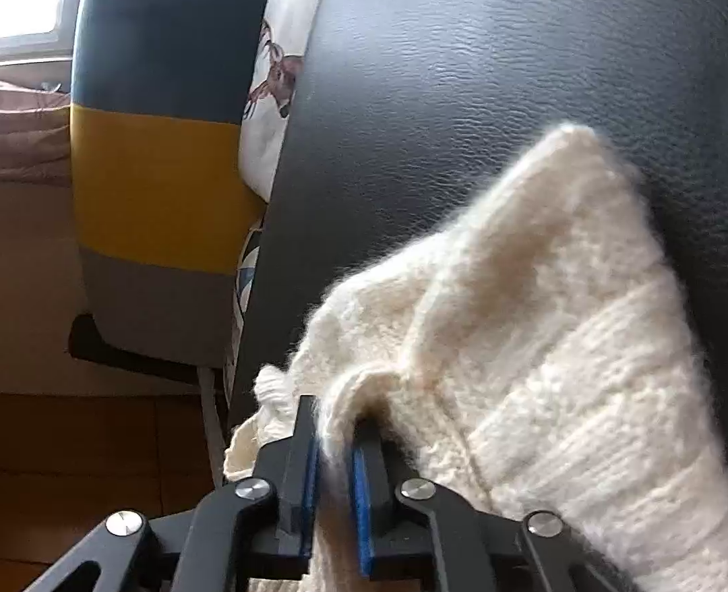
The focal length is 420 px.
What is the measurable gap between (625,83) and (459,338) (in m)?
0.08

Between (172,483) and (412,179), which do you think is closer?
(412,179)

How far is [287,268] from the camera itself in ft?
0.94

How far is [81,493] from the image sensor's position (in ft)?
3.61

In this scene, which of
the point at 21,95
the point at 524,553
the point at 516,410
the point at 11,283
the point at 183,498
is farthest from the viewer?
the point at 183,498

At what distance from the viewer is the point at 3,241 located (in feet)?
3.01

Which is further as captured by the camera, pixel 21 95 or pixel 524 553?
pixel 21 95

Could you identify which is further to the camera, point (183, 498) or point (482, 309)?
point (183, 498)

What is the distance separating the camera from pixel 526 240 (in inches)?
3.73

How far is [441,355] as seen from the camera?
114mm

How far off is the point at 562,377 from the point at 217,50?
0.79m

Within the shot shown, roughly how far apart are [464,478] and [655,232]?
0.07 m

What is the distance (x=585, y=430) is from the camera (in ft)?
0.25

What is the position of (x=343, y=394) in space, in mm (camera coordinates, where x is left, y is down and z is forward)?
(5, 26, 107)

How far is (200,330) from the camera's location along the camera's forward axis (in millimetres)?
1080

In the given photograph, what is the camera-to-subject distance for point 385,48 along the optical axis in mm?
157

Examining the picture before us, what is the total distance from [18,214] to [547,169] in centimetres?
135.6

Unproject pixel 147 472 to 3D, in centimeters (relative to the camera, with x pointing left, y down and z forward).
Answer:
(80.3, 67.3, 129.8)

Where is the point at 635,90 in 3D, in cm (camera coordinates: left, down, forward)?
(-6.0, -4.4, 6.7)

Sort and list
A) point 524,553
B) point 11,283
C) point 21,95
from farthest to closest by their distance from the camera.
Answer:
point 11,283 > point 21,95 > point 524,553

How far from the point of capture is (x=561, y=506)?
7.7 cm

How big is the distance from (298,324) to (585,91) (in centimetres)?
21.8

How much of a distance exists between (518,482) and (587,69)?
100 mm
